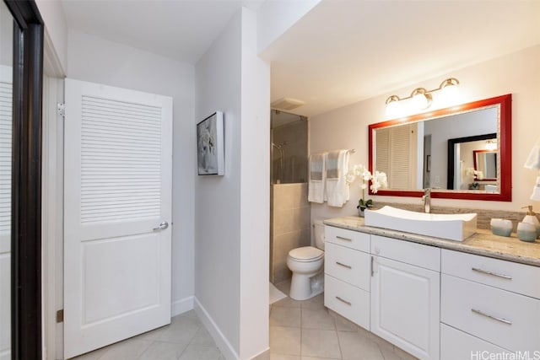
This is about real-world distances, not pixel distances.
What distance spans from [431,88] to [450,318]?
171 cm

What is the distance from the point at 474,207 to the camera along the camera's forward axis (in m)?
1.68

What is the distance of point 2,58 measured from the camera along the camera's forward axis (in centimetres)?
87

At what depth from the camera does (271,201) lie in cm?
265

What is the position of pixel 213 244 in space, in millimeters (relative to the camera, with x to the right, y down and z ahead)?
(-443, 512, 1754)

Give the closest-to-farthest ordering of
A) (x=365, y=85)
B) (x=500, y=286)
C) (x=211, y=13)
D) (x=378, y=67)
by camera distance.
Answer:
(x=500, y=286)
(x=211, y=13)
(x=378, y=67)
(x=365, y=85)

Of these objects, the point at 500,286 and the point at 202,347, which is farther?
the point at 202,347

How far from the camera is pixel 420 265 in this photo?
4.66 ft

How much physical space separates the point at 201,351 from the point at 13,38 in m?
2.05

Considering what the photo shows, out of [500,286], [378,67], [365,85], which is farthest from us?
[365,85]

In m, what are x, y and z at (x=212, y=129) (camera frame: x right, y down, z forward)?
(-0.43, -0.37, 1.64)

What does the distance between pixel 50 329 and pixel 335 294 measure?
82.7 inches

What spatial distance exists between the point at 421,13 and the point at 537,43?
96 cm

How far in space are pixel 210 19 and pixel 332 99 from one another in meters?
1.41

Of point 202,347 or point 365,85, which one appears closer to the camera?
point 202,347

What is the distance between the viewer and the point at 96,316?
1622 millimetres

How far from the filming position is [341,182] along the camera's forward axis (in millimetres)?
2473

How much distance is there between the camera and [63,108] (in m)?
1.54

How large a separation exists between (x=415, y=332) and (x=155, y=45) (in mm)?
2827

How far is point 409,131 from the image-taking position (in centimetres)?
205

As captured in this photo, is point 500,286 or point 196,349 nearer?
point 500,286

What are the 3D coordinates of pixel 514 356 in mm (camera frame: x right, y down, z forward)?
(1205, 870, 1097)

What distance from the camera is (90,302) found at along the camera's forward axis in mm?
1601
